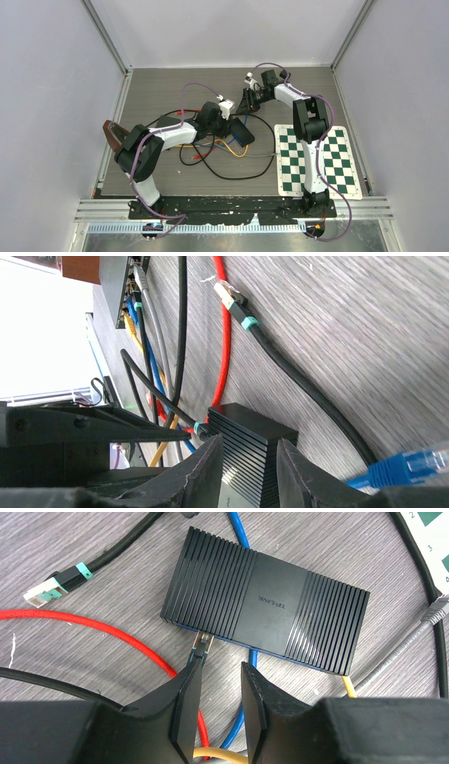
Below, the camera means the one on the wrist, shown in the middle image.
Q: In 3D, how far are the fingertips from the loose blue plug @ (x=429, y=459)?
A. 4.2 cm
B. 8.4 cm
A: B.
